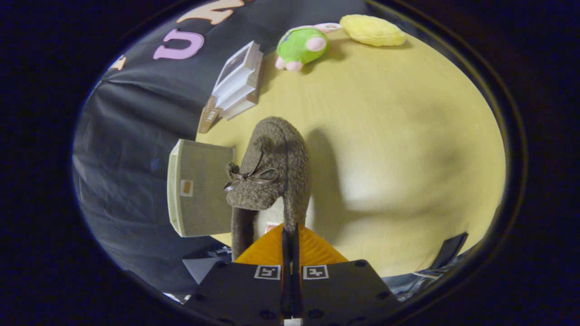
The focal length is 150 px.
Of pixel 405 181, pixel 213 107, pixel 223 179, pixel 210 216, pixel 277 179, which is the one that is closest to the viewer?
pixel 277 179

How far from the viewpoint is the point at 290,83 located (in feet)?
1.109

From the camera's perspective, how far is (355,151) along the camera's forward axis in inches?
8.62

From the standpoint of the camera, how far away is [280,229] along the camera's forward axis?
0.130m

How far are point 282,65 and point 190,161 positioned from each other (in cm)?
39.5

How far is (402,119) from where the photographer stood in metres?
0.175

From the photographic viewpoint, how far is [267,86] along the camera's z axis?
1.302 ft

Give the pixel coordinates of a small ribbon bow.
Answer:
[251,178]

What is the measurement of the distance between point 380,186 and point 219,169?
37.9cm

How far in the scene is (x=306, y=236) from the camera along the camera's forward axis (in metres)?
0.113

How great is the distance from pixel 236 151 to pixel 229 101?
0.614ft

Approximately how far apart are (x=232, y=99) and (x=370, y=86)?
15.02 inches

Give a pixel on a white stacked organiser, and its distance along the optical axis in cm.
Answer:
[237,81], 34.7 cm

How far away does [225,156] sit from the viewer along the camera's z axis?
40.1cm

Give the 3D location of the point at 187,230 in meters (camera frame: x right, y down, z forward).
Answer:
(-0.249, 0.167, 0.254)

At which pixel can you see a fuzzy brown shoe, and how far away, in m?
(272, 176), 0.133 m

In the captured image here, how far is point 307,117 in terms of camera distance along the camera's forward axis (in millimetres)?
286

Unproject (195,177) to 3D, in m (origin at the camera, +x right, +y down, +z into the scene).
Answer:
(-0.240, 0.025, 0.307)

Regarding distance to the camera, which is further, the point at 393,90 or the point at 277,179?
the point at 393,90

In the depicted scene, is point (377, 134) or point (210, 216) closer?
point (377, 134)

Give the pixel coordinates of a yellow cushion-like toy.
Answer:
(373, 30)

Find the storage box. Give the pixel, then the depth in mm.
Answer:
(199, 188), 310 mm
